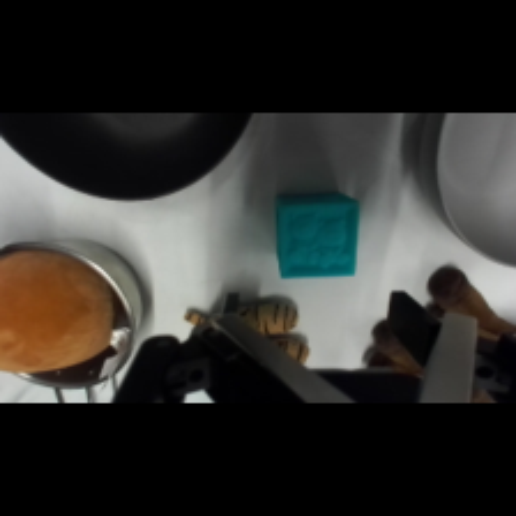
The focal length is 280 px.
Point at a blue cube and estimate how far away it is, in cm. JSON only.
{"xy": [319, 236], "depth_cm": 20.2}
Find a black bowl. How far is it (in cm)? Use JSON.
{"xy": [123, 157], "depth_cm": 21.6}
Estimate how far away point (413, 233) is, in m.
0.250
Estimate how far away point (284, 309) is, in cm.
25.6
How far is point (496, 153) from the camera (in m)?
0.228
